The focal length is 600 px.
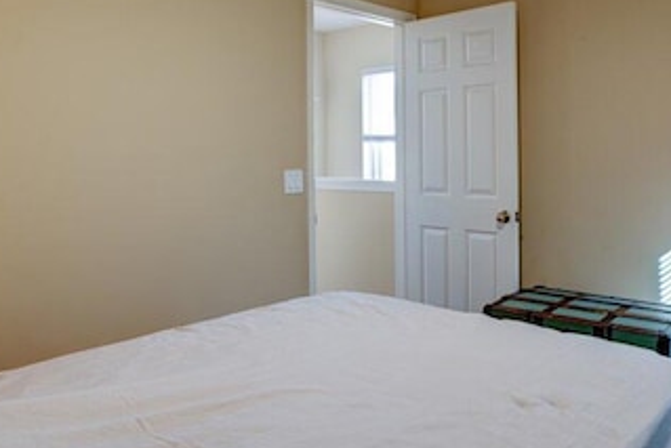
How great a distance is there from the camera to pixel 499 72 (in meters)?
3.20

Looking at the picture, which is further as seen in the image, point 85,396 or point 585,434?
point 85,396

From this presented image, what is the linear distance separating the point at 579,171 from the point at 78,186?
2367 millimetres

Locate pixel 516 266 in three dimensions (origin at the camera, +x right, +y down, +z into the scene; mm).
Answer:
(1008, 224, 3278)

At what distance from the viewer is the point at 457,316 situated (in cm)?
201

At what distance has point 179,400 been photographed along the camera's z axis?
1.44 metres

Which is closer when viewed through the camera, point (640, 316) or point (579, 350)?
point (579, 350)

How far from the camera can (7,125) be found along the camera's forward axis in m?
2.25

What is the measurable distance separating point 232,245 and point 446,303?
137 cm

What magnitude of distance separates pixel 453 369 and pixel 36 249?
162 cm

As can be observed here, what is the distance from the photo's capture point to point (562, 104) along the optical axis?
3120 mm

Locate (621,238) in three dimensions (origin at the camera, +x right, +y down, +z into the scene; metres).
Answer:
(1.47, 0.07, 2.96)

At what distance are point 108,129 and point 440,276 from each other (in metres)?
2.01

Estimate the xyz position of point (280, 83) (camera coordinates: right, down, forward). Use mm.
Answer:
(-265, -725, 3060)

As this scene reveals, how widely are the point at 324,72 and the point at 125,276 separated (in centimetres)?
359

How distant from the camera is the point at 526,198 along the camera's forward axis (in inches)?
131

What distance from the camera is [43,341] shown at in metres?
2.40

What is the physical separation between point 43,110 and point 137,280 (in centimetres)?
76

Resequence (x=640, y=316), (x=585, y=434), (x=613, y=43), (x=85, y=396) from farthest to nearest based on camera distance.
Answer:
(x=613, y=43) → (x=640, y=316) → (x=85, y=396) → (x=585, y=434)

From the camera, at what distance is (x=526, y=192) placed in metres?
3.32

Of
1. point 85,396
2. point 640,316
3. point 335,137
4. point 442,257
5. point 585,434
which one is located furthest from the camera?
point 335,137

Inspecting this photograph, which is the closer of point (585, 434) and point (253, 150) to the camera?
point (585, 434)

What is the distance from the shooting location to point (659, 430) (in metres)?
1.27
